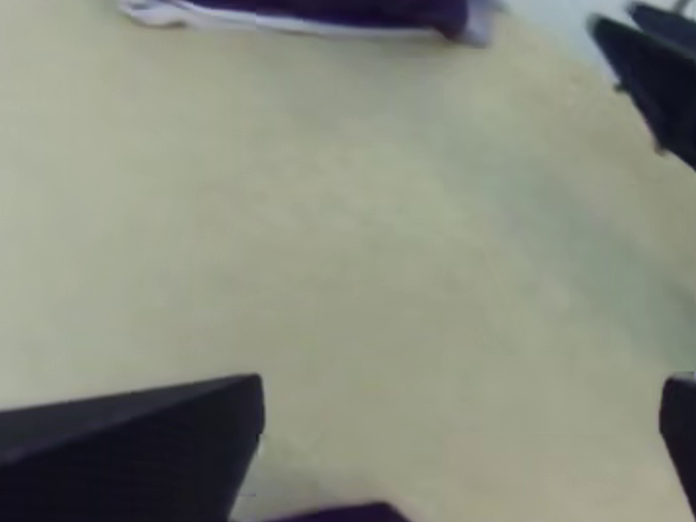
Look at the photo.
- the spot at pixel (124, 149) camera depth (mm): 390
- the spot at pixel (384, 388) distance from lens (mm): 348
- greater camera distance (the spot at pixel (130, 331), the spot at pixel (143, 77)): spot at pixel (143, 77)
